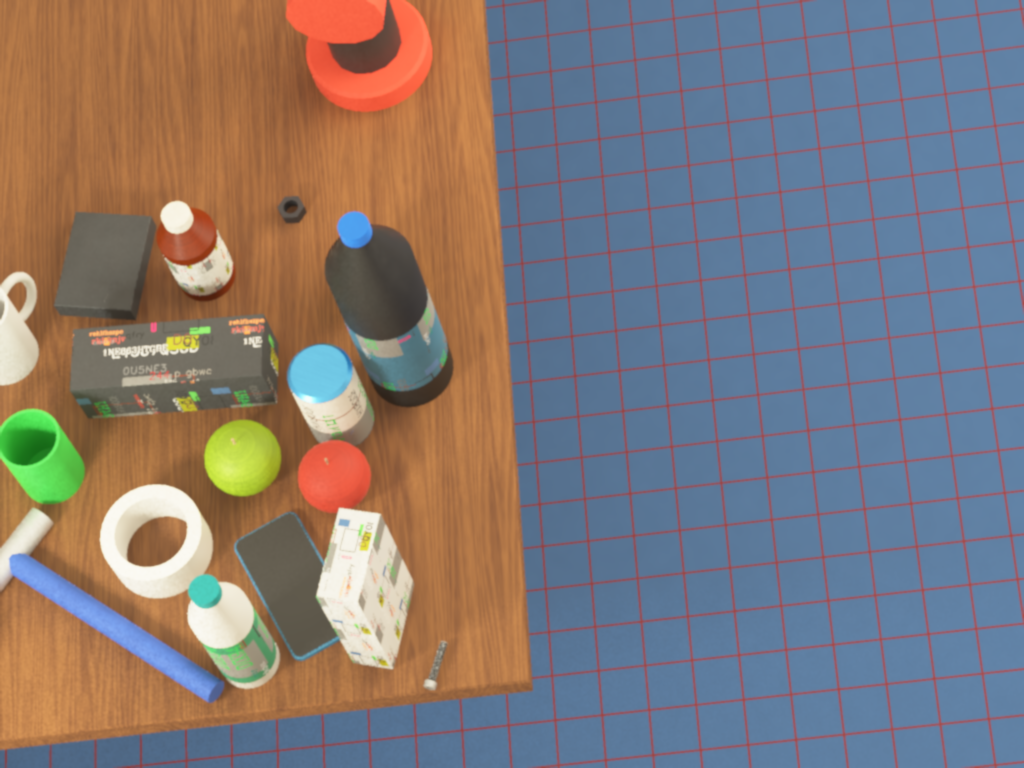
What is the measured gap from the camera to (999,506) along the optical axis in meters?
3.660

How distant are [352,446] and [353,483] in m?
0.043

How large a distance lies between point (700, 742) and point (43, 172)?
1058 mm

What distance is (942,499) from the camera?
144.68 inches

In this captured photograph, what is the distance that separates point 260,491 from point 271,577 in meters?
0.091

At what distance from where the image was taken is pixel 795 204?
3.883m

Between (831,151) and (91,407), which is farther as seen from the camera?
(831,151)

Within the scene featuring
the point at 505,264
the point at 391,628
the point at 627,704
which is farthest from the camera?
the point at 505,264

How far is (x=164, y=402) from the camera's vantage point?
3.052 meters

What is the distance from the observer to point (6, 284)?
306.0cm

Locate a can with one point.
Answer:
(330,394)

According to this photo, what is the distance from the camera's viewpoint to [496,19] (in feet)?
13.373

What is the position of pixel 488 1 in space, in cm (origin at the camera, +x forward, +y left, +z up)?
(409.1, 3.2, 52.9)

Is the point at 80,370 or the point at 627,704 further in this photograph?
the point at 627,704

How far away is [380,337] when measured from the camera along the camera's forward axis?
2.891 m

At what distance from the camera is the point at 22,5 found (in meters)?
3.325

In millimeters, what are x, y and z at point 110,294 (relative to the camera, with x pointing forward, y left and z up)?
(3118, 423, 94)

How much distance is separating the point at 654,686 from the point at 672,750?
0.281ft
